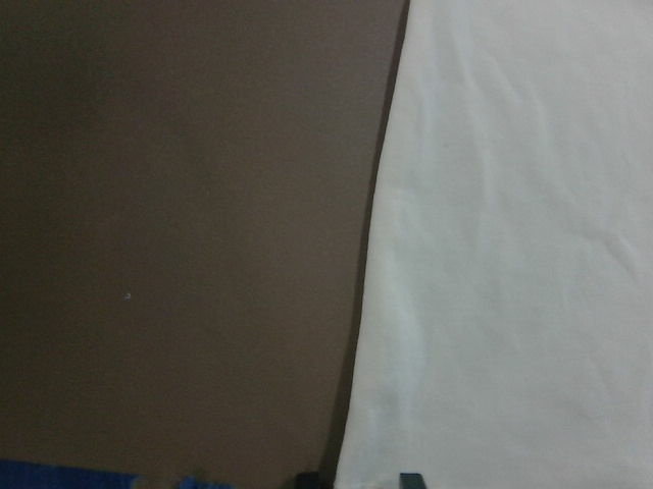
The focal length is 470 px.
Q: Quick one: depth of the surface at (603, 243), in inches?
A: approximately 7.4 inches
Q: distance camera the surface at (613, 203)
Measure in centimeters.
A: approximately 19.3 centimeters
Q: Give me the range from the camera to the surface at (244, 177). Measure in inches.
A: approximately 6.3 inches
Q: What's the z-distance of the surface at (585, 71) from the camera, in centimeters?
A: approximately 19.9 centimeters
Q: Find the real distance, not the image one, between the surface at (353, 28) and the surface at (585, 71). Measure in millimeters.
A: approximately 101 millimeters
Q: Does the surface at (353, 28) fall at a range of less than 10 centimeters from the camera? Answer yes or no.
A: no
